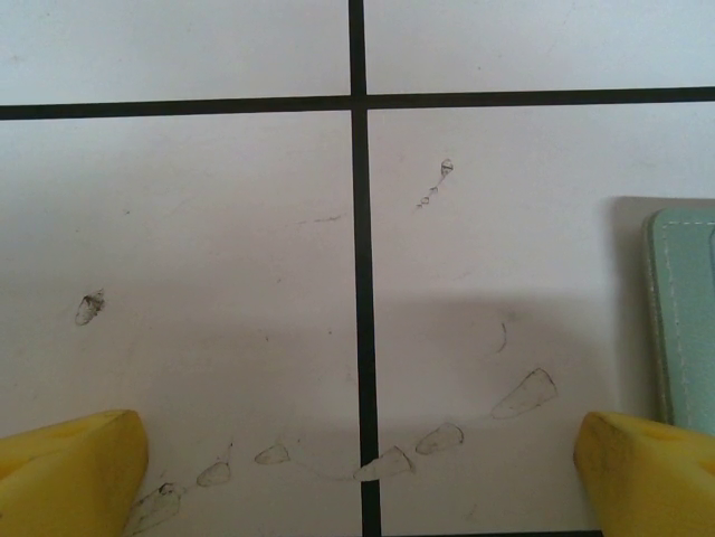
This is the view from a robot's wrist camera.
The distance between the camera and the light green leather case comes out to 9.4 cm.
